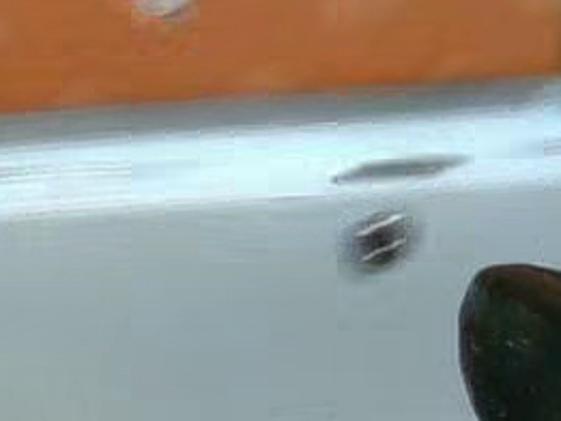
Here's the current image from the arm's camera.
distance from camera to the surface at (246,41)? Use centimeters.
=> 27.7 cm
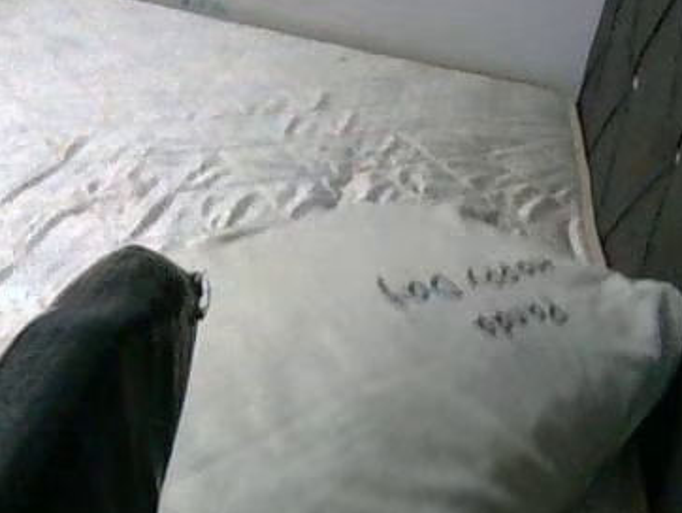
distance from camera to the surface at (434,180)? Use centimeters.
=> 101.4 cm
